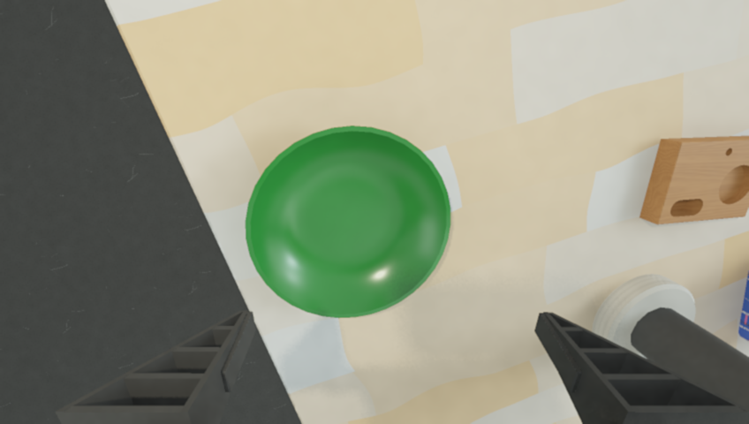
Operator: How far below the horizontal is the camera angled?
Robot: Approx. 67°.
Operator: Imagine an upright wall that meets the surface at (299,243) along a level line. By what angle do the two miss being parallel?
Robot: Approx. 72°.
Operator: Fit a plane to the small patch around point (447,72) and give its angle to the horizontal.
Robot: Approx. 0°.
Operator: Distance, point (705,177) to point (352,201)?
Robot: Approx. 27 cm.
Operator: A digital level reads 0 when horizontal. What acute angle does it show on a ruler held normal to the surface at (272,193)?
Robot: Approx. 45°.
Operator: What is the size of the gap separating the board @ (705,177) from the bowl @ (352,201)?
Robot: Approx. 18 cm.
